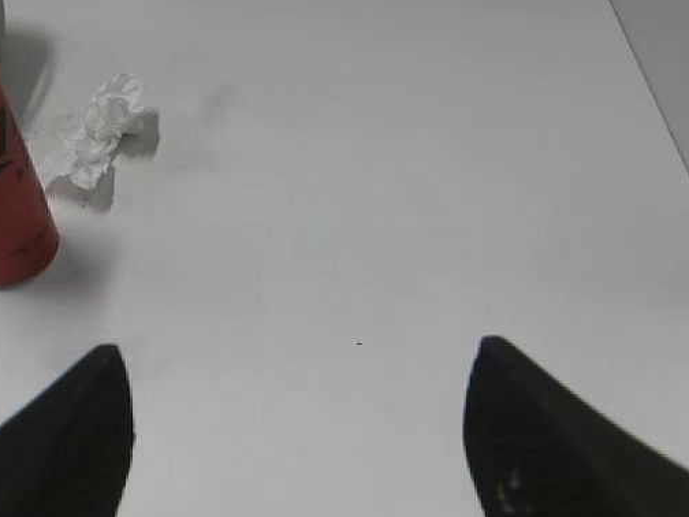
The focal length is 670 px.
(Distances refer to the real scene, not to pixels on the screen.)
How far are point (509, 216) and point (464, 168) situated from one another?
0.048m

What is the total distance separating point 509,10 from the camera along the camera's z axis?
1.933 feet

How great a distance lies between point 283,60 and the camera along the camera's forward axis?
0.517 meters

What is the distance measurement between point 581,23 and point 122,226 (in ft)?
1.388

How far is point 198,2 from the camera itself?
555 mm

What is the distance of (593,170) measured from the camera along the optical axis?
473 millimetres

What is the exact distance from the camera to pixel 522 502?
0.099m

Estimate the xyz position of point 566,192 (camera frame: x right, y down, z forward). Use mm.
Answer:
(148, -44, 457)

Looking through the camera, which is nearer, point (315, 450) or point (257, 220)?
point (315, 450)

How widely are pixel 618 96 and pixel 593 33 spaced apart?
83 millimetres

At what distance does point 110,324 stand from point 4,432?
0.284m

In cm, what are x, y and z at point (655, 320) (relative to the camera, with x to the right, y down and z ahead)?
(17.8, 3.6, 39.7)

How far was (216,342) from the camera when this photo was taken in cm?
35.8

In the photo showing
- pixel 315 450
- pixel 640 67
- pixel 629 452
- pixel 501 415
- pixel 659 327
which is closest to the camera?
pixel 629 452

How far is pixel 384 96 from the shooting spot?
0.502m

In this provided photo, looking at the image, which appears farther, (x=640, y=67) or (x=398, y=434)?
(x=640, y=67)

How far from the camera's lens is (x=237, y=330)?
14.34 inches

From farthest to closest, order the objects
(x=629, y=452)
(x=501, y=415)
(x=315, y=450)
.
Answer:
(x=315, y=450)
(x=501, y=415)
(x=629, y=452)

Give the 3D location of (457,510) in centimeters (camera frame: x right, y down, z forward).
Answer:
(5.2, 11.7, 31.6)

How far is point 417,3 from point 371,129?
0.171 metres

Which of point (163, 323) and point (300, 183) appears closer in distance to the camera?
point (163, 323)

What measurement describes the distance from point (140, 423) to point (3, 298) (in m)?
0.111

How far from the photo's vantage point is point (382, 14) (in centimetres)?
56.9
